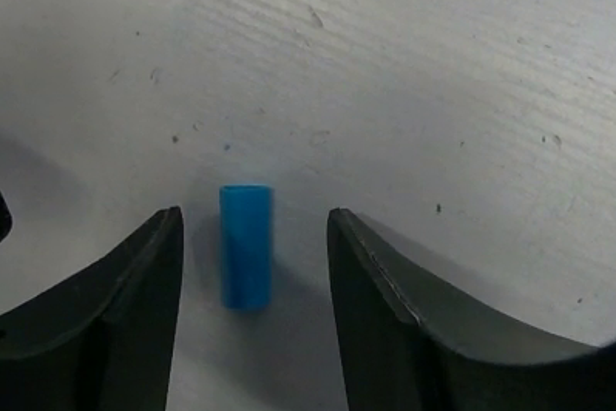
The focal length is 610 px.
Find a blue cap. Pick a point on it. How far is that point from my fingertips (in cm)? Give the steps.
Where the fingertips would meet: pixel (253, 202), depth ~ 14.9 cm
Blue cap: pixel (244, 204), depth ~ 15.4 cm
Forward = object depth - fingertip depth = 15.4 - 14.9 = 0.5 cm
Right of the fingertips ~ -0.2 cm
Down from the fingertips ~ 0.1 cm
Straight-line distance = sqrt(forward**2 + right**2 + down**2) = sqrt(0.5**2 + (-0.2)**2 + 0.1**2) = 0.5 cm
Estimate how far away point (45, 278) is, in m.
0.177
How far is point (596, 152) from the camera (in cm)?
13.6
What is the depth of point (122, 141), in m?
0.170
